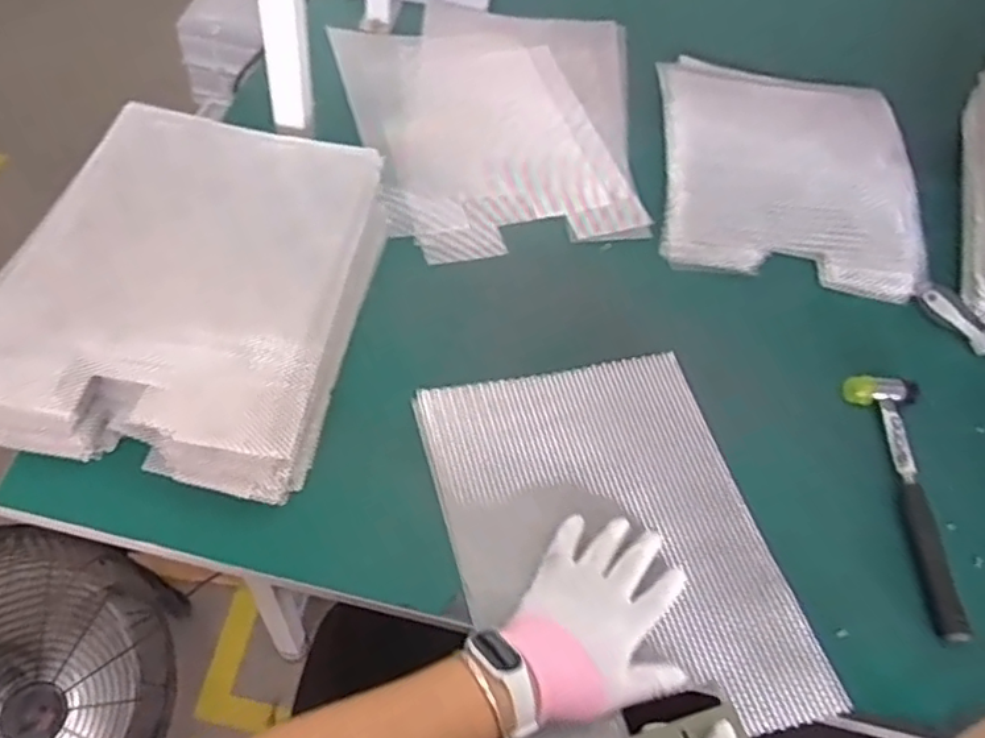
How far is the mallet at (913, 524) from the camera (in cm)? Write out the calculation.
Edge pixels: (866, 375), (971, 639)
True size ≈ 24.3 cm
Apparent size = sqrt((971 - 866)^2 + (639 - 375)^2) = 284 px
Focal length ≈ 760 px
Depth = focal length * true size / apparent size = 760 * 24.3 / 284 = 65.0 cm
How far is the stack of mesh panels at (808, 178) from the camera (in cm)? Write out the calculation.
Edge pixels: (666, 178), (915, 180)
True size ≈ 28.1 cm
Apparent size = sqrt((915 - 666)^2 + (180 - 178)^2) = 249 px
Depth = focal length * true size / apparent size = 760 * 28.1 / 249 = 85.8 cm
